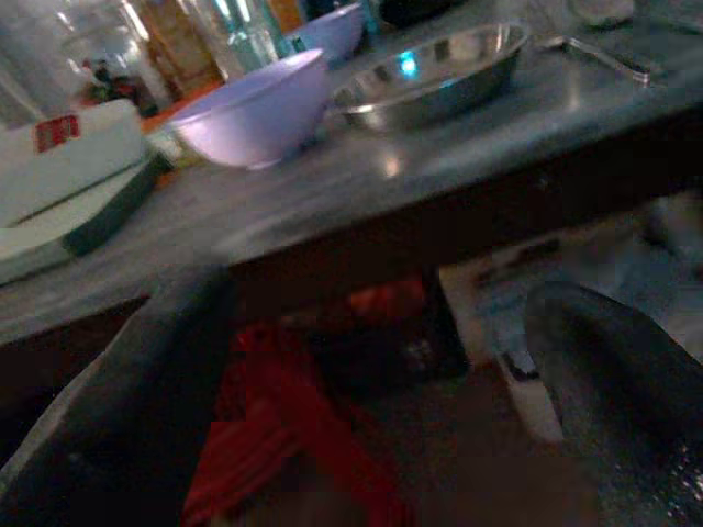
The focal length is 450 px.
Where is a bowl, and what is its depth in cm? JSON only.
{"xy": [257, 120], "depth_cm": 32.8}
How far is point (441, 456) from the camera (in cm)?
92.9
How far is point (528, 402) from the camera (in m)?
0.766
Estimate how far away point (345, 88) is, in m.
0.375
